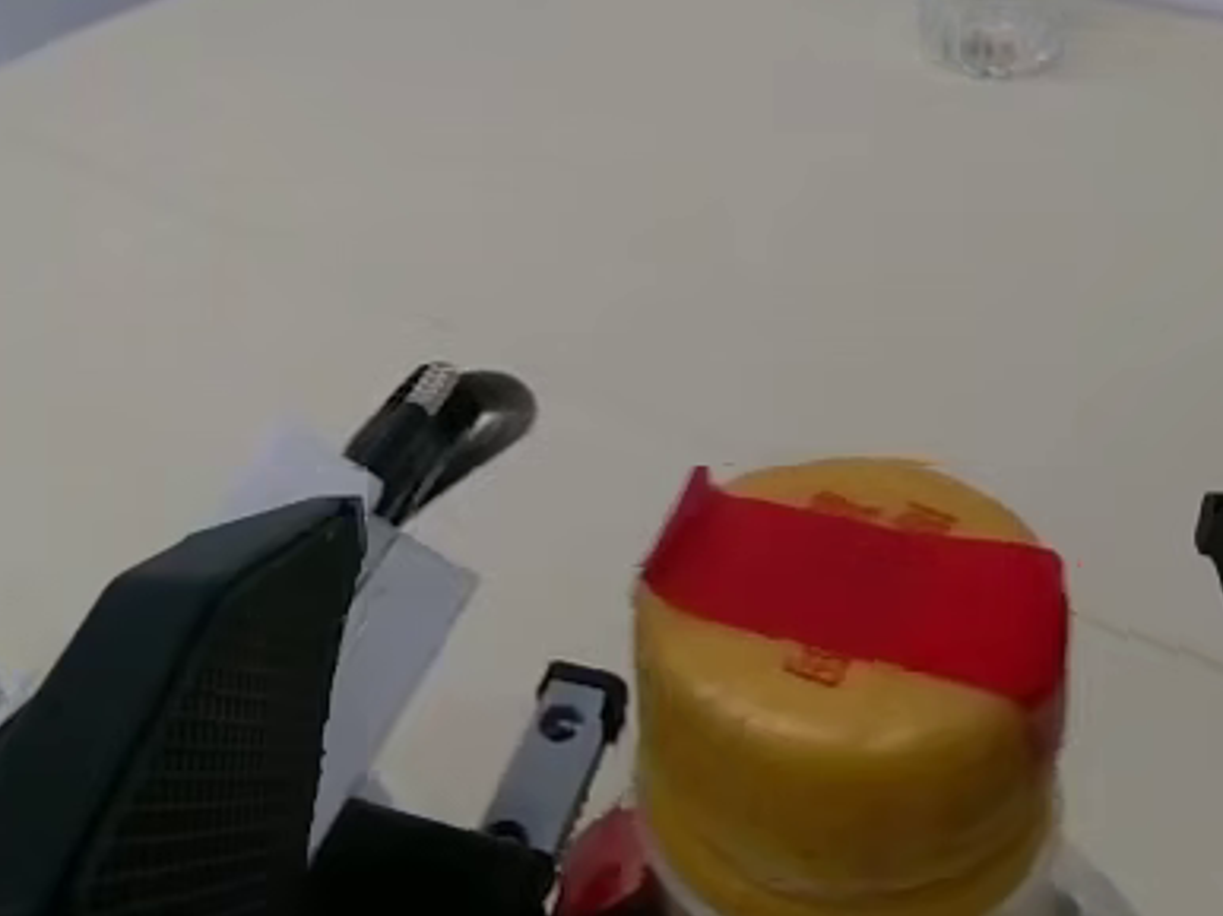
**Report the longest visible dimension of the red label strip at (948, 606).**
2.9 cm

